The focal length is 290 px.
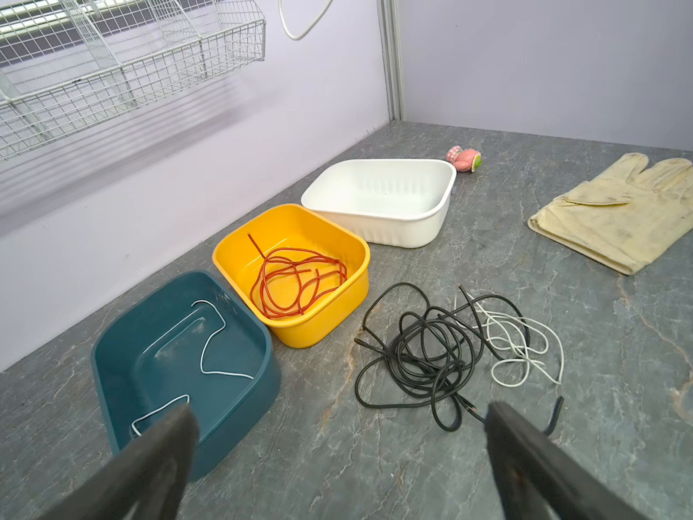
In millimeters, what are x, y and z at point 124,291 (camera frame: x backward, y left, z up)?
(-577, 453, -60)

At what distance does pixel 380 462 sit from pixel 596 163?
22.29 inches

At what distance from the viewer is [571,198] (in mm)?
441

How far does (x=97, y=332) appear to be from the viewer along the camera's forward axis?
48.0 cm

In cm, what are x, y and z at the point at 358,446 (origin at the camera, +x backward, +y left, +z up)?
(-28.2, -1.1, -16.5)

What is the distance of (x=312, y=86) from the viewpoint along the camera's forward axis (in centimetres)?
70.7

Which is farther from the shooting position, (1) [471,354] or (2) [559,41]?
(2) [559,41]

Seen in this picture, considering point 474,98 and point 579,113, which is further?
point 474,98

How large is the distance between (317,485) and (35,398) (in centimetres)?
44.7

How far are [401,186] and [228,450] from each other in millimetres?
463

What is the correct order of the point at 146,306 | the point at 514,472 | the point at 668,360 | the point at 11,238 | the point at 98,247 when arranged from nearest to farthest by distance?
the point at 514,472 → the point at 668,360 → the point at 146,306 → the point at 11,238 → the point at 98,247

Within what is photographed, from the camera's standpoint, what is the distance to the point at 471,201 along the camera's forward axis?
1.672ft

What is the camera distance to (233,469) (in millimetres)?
289

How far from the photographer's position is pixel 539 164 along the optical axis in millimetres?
543

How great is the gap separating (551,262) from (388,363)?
0.803 ft

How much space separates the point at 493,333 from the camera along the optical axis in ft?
1.097

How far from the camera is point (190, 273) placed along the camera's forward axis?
422 mm
